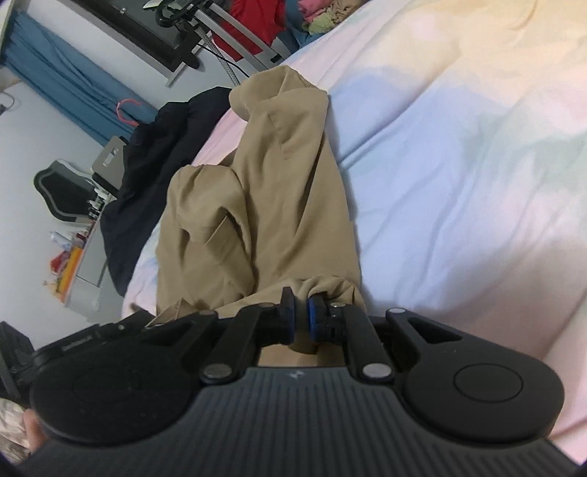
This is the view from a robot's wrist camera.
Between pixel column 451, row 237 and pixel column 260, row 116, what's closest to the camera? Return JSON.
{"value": "pixel column 451, row 237"}

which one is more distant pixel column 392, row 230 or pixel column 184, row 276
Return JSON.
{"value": "pixel column 184, row 276"}

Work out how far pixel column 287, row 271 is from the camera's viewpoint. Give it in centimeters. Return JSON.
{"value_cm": 20.3}

